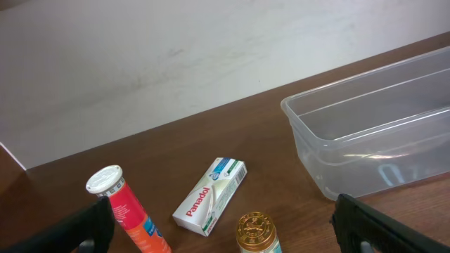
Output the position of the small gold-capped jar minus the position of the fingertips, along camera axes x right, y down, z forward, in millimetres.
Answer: [30, 64, 115]
